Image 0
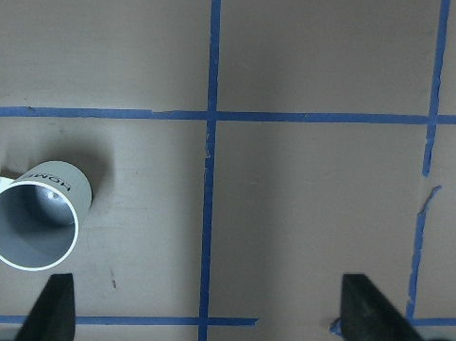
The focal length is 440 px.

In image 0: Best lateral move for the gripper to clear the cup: right.
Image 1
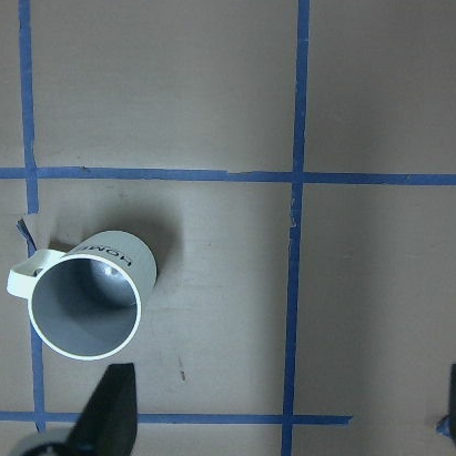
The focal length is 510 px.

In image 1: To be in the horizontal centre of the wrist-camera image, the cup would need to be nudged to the right.
